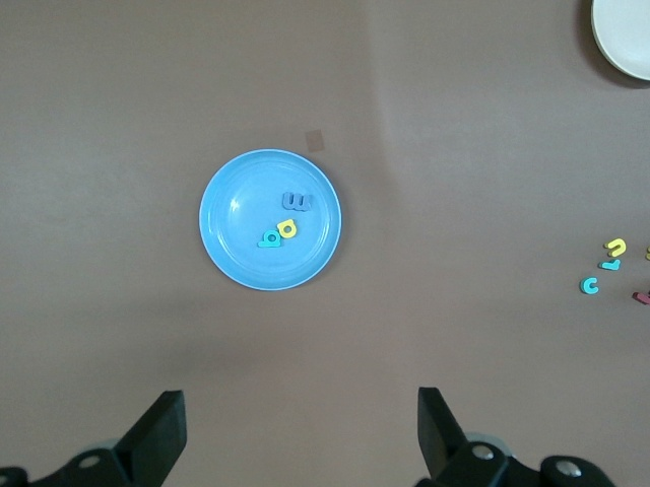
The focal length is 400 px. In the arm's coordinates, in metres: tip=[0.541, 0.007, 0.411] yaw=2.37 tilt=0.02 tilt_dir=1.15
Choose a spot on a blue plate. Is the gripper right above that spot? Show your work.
Blue plate: pixel (234, 259)
Going straight down, the gripper lands at: (319, 263)
Error right in the image ~ -0.124 m
Error up in the image ~ 0.007 m
Image right, in the arm's axes = (cos(yaw), sin(yaw)) = (cos(2.37), sin(2.37)) = (-0.717, 0.697)
Image up, in the arm's axes = (-sin(yaw), cos(yaw)) = (-0.697, -0.717)
Move = error right * image right + error up * image up = -0.124 * (-0.717, 0.697) + 0.007 * (-0.697, -0.717) = (0.084, -0.091) m
Goal = tip + move = (0.541, 0.007) + (0.084, -0.091) = (0.625, -0.084) m
Distance to move = sqrt(0.084**2 + (-0.091)**2) = 0.124 m
Lined up (within 0.02 m)? 0.124 >= 0.02, so no
